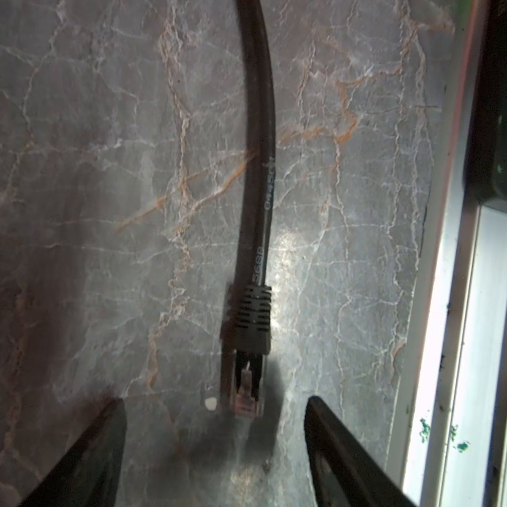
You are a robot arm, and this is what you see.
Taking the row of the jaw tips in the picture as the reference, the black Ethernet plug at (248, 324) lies above it.
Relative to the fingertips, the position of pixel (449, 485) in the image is lower.
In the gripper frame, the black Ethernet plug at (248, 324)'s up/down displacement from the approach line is 2.2cm up.
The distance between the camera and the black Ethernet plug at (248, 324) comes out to 9.9cm.
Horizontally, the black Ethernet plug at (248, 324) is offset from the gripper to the right.
